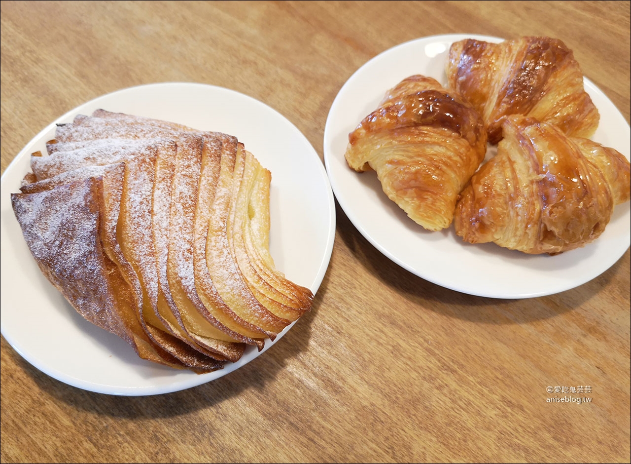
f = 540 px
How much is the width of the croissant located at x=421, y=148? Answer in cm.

I'd say 7.1 centimetres.

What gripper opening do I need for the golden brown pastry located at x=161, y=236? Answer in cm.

About 10.3 centimetres, judging by the image.

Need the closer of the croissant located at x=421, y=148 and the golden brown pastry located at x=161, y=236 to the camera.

The golden brown pastry sits closer.

